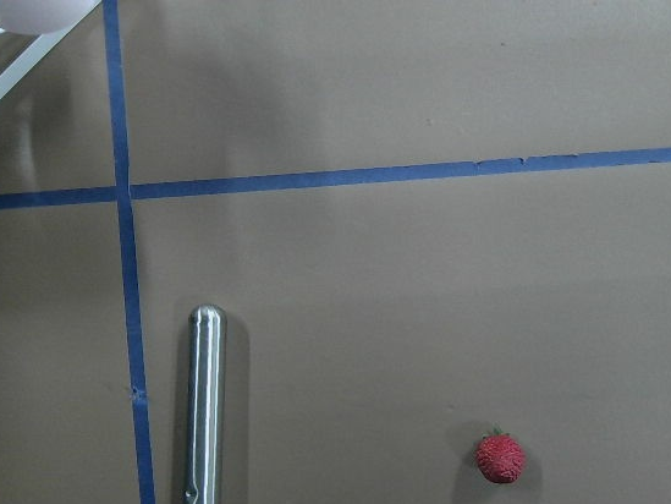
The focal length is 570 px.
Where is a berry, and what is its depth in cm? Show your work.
Position in the image: (500, 455)
Endpoints: (481, 440), (517, 476)
Size in pixels = sqrt((517 - 481)^2 + (476 - 440)^2) = 51 px
Actual size: about 3.1 cm
Depth = focal length * actual size / size in pixels = 570 * 3.1 / 51 = 34.6 cm
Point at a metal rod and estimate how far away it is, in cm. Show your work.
Position in the image: (207, 321)
Endpoints: (187, 443), (220, 444)
Size in pixels = sqrt((220 - 187)^2 + (444 - 443)^2) = 33 px
Actual size: about 2.0 cm
Depth = focal length * actual size / size in pixels = 570 * 2.0 / 33 = 34.5 cm
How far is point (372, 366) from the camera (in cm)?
37.7
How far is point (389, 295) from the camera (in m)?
0.377
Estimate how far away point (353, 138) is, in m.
0.376
